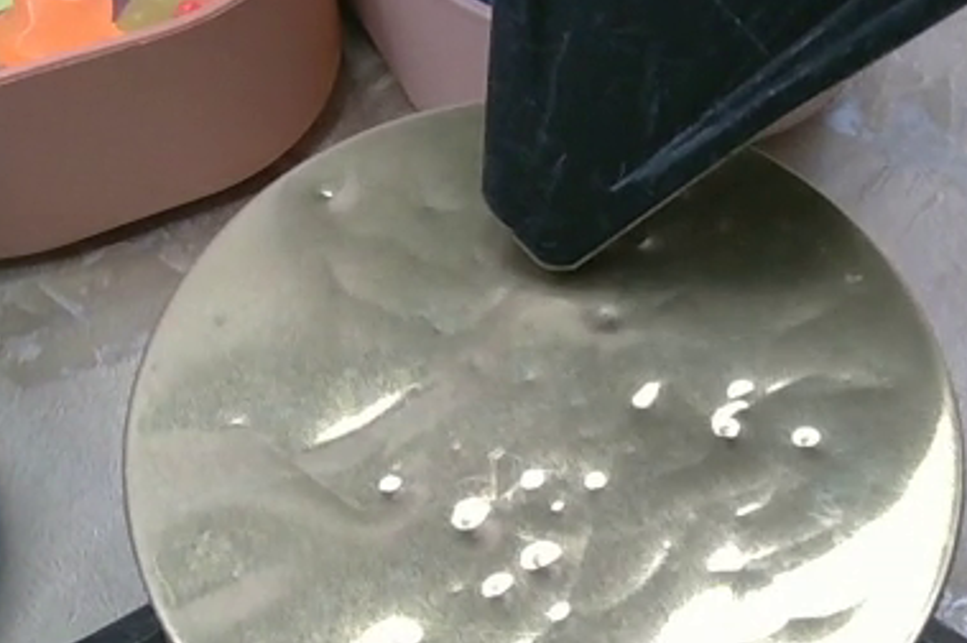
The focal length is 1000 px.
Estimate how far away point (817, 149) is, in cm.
20.3
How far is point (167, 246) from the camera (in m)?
0.179
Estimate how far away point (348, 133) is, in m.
0.194
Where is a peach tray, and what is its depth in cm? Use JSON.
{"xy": [29, 162], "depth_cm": 15.2}
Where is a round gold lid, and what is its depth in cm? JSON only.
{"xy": [544, 565], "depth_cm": 8.8}
